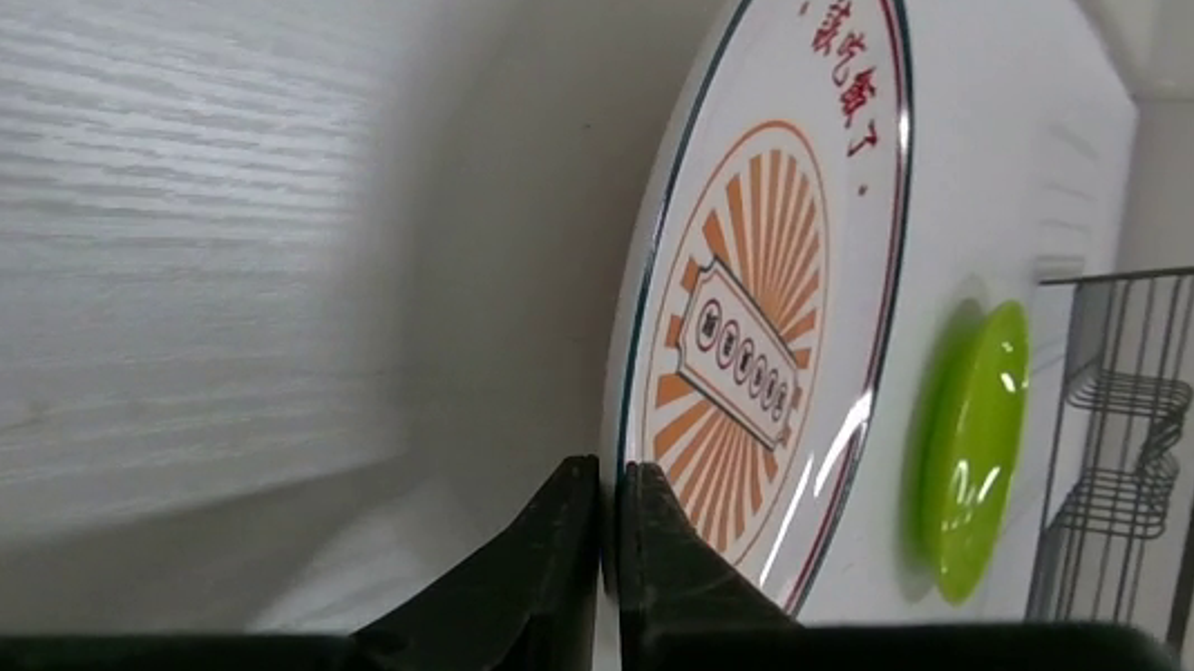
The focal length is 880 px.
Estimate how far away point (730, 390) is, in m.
0.205
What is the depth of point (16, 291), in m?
0.090
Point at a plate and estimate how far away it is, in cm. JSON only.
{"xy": [1000, 397], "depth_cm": 46.3}
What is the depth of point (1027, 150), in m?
0.471
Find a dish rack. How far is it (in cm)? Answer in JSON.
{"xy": [1139, 347], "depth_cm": 56.6}
